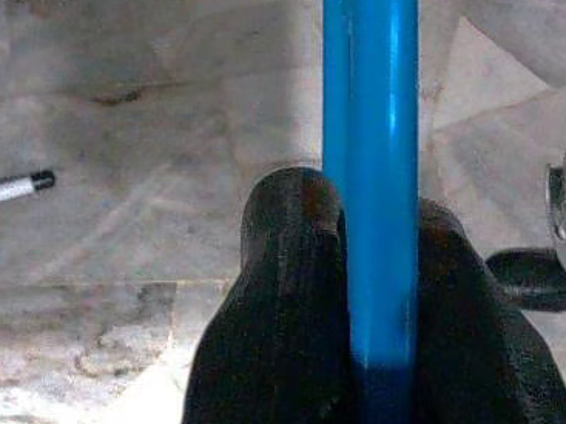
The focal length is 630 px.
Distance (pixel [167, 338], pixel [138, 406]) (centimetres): 8.5
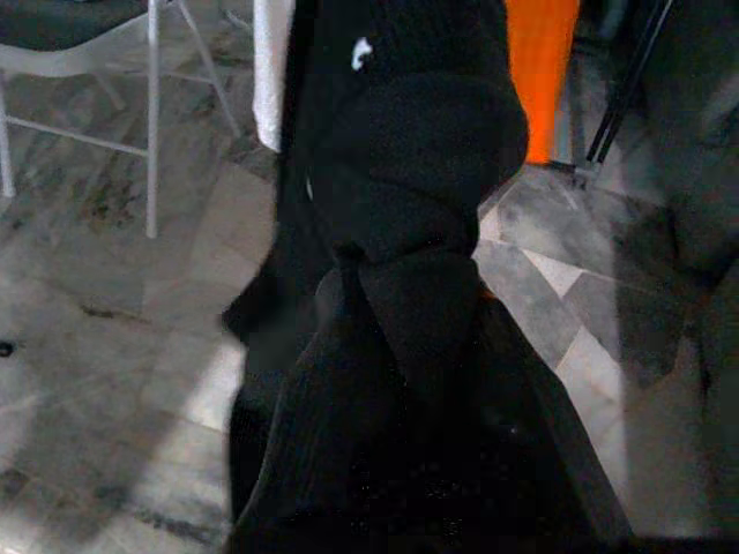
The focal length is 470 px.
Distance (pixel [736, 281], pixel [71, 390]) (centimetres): 114.9
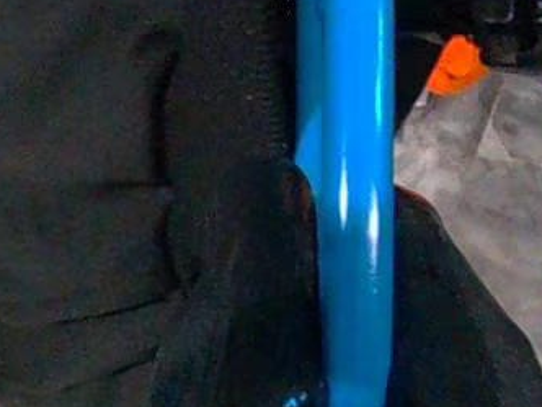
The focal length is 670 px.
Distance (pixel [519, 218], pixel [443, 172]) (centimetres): 16.0
